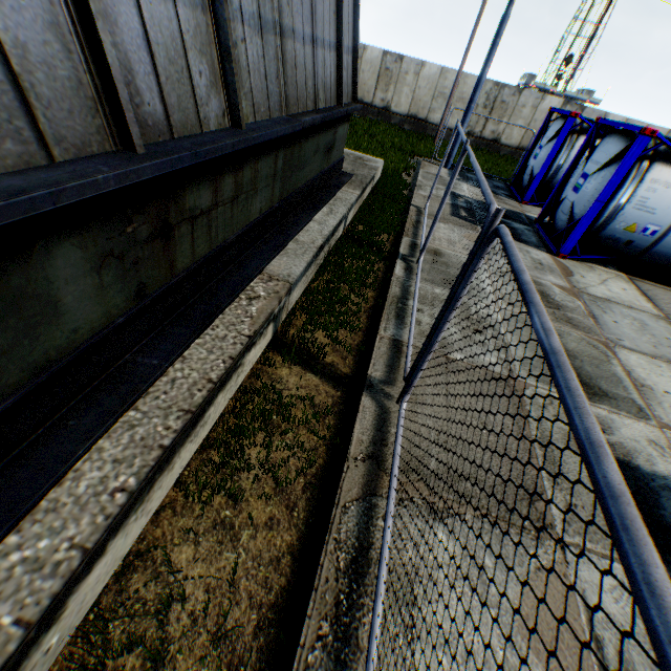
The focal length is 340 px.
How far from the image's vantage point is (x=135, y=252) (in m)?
2.56

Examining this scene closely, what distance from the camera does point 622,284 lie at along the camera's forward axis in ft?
27.5

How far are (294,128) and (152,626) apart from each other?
4.96 m

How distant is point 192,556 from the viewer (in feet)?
8.05

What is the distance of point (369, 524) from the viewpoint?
271cm

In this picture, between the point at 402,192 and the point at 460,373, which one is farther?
the point at 402,192

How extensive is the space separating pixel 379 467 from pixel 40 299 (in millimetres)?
2813

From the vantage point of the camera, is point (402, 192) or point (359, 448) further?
point (402, 192)

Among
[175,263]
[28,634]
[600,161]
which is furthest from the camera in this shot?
[600,161]

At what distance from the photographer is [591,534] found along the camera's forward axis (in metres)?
3.07

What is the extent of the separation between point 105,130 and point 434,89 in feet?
80.4

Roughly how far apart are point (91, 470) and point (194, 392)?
815 millimetres

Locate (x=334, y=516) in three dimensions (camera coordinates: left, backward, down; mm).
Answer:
(4, -2705, 1458)

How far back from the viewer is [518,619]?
95.9 inches

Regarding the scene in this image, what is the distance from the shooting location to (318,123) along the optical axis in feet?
16.6

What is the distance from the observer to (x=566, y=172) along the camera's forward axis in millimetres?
10062

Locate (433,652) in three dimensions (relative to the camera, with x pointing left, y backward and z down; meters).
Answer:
(-0.64, -2.19, 2.07)

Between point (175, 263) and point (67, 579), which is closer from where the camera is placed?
point (67, 579)

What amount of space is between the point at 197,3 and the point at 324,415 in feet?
12.3

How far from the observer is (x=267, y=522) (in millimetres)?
2730

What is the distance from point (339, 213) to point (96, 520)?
5888 millimetres

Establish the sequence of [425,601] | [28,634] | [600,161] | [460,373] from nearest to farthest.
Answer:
[28,634] → [425,601] → [460,373] → [600,161]

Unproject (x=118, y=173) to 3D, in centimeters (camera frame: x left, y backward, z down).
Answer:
(124, -191, -92)
